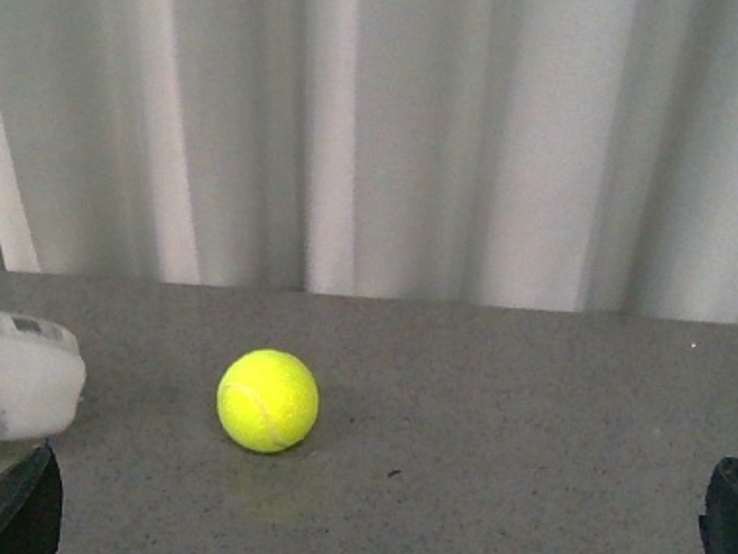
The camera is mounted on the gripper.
Say which is more distant from the camera: point (105,549) or point (419,90). Format: JSON
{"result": "point (419,90)"}
Could you estimate how far point (549,233) is from the camera, in m? Format: JSON
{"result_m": 0.689}
Estimate the distance from the camera to point (219,24). (Unit: m) Format: JSON
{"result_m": 0.613}
Determine the distance from point (219,24) to point (737,427). (Unit: m) Format: JSON
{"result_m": 0.499}
What's the camera depth reading for point (615,483), in m? Format: JSON
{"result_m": 0.519}
